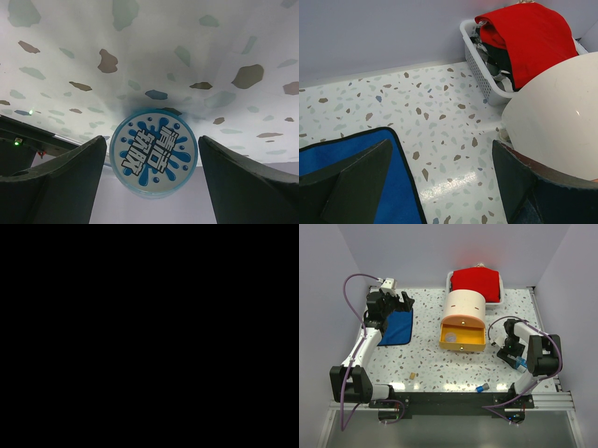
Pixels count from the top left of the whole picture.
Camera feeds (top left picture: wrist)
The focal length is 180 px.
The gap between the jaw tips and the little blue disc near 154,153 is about 2.7 centimetres.
